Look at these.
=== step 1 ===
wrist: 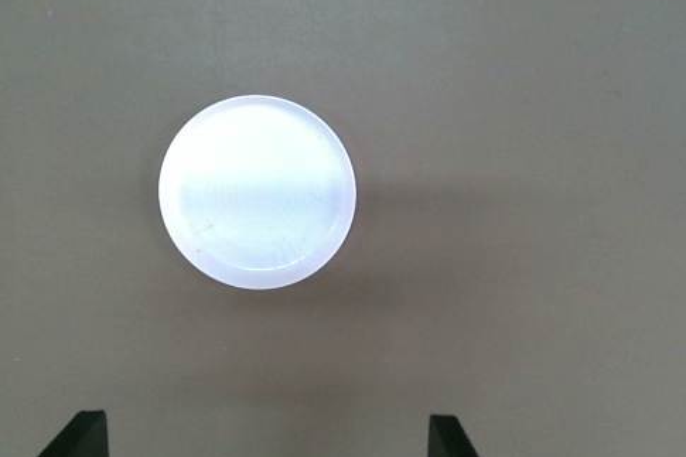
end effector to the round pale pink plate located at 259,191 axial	36.9 centimetres
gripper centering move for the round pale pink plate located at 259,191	left: 3.3 centimetres, then up: 5.3 centimetres
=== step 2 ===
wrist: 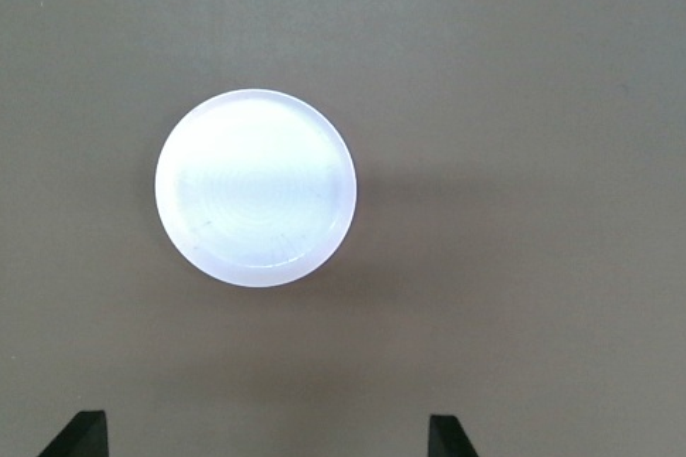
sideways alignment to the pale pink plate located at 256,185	left: 3.5 centimetres
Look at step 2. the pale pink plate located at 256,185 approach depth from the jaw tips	35.9 centimetres
